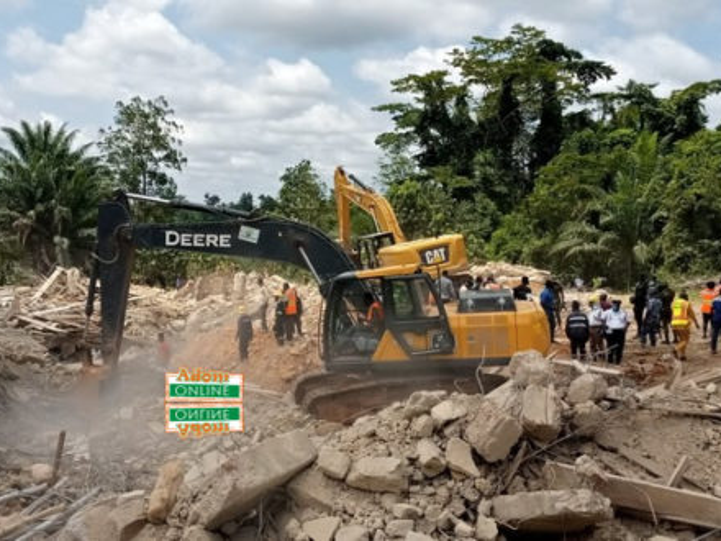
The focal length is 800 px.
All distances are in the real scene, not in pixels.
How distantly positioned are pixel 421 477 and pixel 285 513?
1.19 meters

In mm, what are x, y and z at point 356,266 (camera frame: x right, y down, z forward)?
(-67, -61, 11993)

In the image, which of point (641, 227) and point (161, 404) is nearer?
point (161, 404)

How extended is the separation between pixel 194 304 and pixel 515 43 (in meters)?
27.1

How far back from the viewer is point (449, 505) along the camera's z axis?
6.46 meters

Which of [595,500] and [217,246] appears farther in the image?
[217,246]

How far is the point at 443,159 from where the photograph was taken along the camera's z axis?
44.9 meters

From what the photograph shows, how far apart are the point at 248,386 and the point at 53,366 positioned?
4.13 m

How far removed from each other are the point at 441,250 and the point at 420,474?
15.5 feet

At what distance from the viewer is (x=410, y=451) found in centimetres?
684

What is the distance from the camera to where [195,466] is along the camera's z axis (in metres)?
7.57

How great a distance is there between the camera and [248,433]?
1104 centimetres

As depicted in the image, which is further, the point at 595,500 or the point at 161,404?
the point at 161,404

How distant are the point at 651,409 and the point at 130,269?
7.69 m

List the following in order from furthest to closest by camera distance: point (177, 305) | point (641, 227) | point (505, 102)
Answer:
1. point (505, 102)
2. point (641, 227)
3. point (177, 305)

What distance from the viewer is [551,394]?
7.07 meters

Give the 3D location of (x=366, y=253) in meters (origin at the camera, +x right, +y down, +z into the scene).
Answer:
(0.08, -0.27, 12.51)

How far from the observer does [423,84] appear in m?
43.9

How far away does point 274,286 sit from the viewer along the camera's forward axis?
24.3 meters

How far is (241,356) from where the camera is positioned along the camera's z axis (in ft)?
53.2

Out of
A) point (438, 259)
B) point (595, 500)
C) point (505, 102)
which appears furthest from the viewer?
point (505, 102)

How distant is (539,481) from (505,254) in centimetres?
2716

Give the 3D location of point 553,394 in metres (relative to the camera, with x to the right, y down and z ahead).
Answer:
(1.68, 1.08, 7.11)
